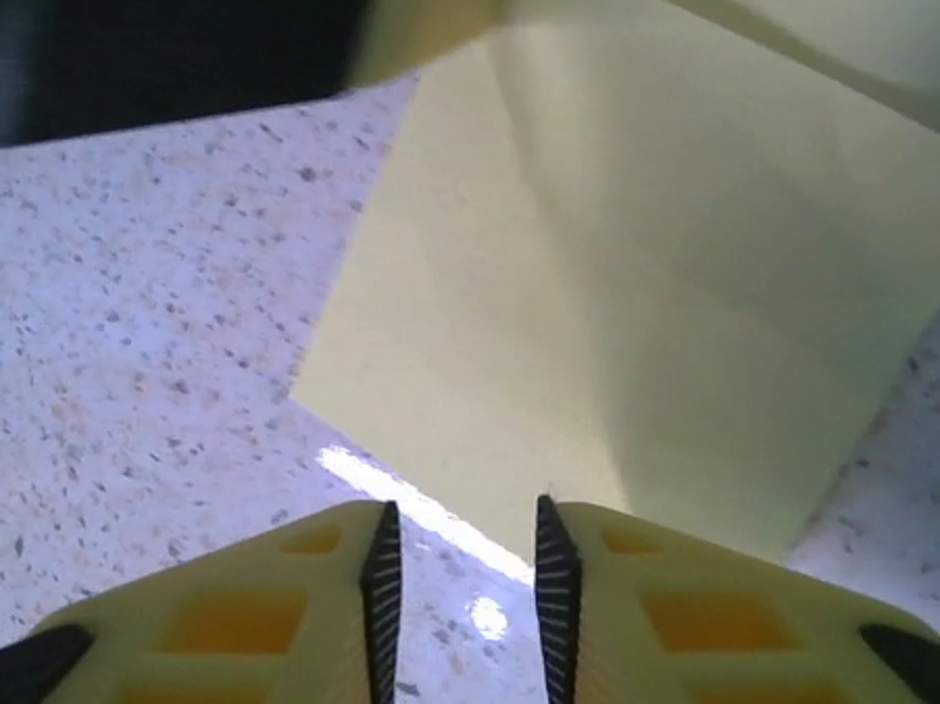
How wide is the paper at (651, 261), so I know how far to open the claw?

Roughly 10 cm.

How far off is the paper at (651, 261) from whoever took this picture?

Roughly 15 cm.

